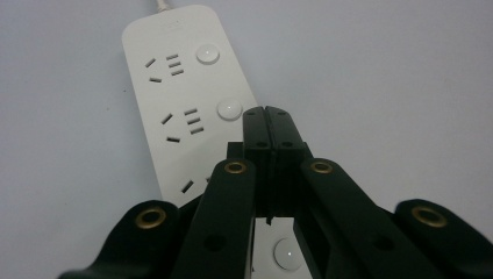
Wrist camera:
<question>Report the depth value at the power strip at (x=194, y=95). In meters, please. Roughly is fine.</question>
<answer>0.15</answer>
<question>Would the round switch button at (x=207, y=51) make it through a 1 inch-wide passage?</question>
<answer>Yes</answer>
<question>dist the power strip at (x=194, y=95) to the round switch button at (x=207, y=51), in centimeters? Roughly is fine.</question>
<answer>3</answer>
